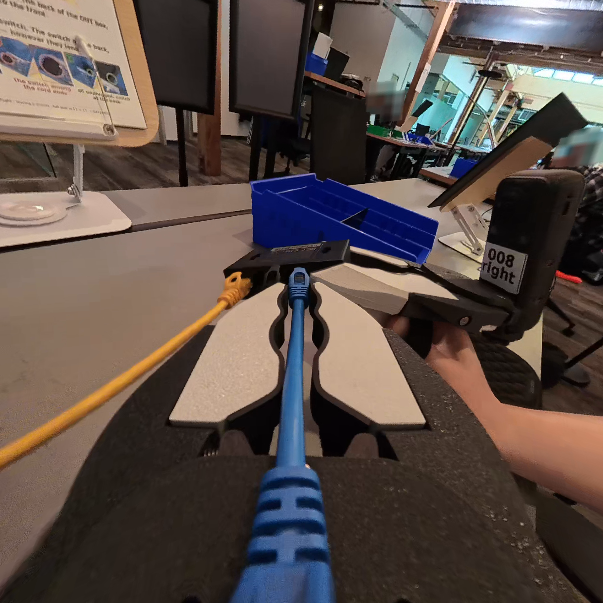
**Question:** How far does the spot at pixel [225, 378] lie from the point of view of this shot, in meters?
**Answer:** 0.074 m.

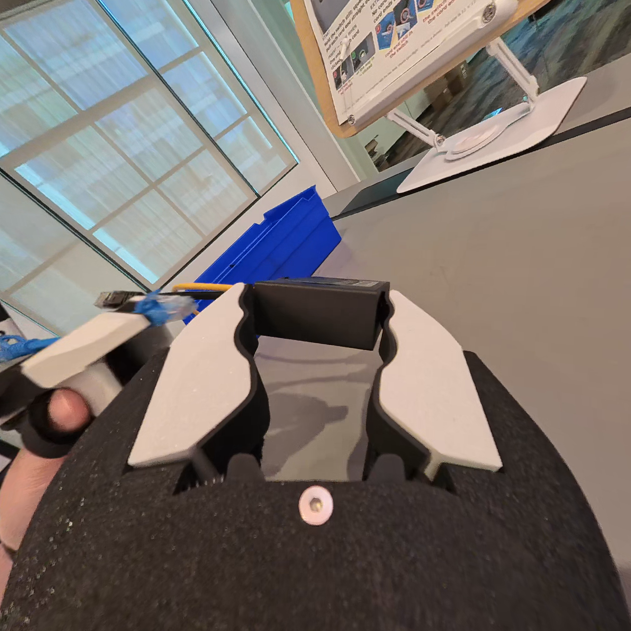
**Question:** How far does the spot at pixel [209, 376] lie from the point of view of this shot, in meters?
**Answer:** 0.079 m.

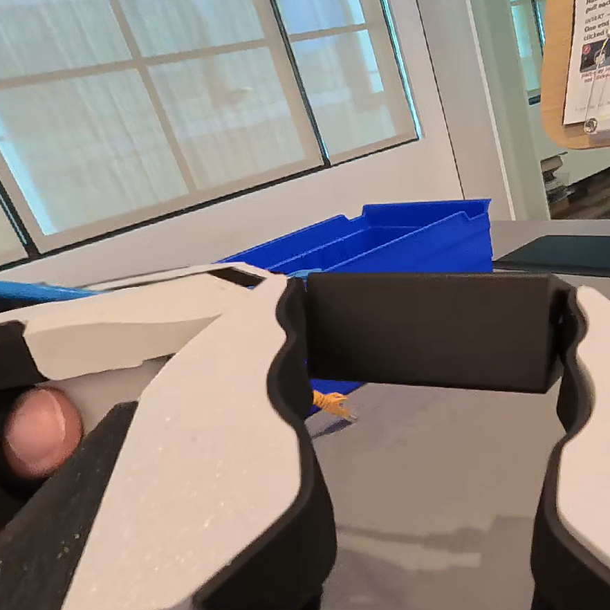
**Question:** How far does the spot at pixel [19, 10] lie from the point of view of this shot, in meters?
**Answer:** 2.756 m.

